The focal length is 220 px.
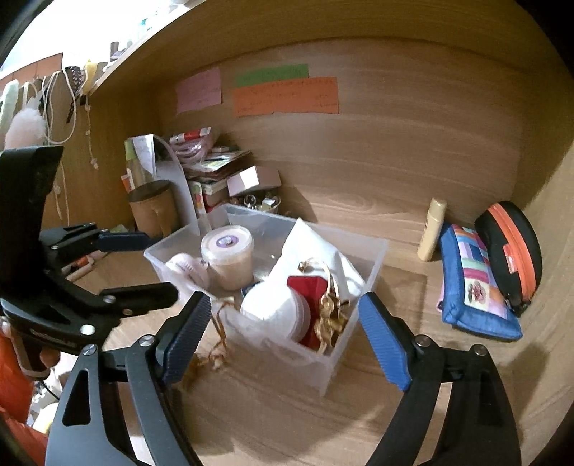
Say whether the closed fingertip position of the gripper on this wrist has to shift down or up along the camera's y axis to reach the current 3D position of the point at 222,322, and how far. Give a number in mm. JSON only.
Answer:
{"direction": "down", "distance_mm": 45}

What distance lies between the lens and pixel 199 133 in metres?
0.382

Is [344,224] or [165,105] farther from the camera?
[165,105]

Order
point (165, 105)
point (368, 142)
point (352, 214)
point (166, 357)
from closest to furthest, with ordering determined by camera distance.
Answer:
point (166, 357) < point (368, 142) < point (352, 214) < point (165, 105)

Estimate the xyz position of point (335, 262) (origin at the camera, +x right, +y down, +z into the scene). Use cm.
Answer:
(5.4, 2.5, 22.8)

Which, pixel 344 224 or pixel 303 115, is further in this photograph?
pixel 344 224

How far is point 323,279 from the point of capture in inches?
8.29

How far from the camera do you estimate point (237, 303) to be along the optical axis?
0.266m

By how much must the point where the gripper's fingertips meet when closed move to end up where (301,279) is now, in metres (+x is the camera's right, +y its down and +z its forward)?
(0.017, 0.005, 0.092)

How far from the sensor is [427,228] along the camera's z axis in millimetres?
286

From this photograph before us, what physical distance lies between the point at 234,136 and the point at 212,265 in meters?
0.293

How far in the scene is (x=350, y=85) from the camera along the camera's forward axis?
272mm

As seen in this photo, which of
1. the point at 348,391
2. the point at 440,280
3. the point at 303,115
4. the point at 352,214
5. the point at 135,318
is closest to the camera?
the point at 348,391

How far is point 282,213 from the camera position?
0.445 m

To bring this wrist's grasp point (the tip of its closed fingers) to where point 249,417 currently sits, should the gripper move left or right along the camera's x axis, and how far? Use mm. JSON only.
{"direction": "left", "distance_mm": 32}

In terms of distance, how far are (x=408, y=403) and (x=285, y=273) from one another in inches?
8.03

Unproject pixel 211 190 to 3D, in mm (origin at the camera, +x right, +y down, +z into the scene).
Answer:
(-128, -85, 373)

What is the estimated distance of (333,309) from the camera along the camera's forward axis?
165mm

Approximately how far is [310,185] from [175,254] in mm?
258

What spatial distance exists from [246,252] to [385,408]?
0.229 meters

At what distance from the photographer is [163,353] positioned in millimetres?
64

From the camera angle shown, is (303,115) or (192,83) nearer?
(303,115)

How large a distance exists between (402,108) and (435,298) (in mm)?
277

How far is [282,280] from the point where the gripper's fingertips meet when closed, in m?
0.112

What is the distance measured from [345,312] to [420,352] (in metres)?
0.135

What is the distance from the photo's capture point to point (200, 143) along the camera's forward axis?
1.190 ft

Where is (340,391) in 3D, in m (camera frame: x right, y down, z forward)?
(0.053, 0.141, 0.165)
